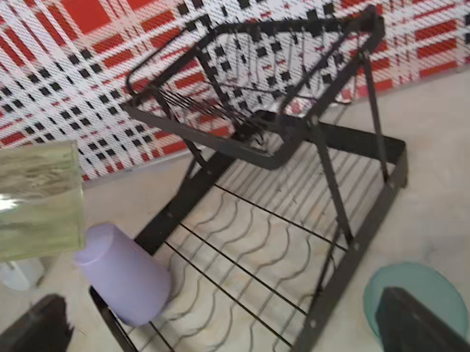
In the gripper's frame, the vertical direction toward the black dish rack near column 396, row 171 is down.
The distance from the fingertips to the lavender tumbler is 36.2 cm.
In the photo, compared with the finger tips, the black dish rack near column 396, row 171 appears higher.
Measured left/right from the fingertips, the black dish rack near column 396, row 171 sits 22.6 cm right.
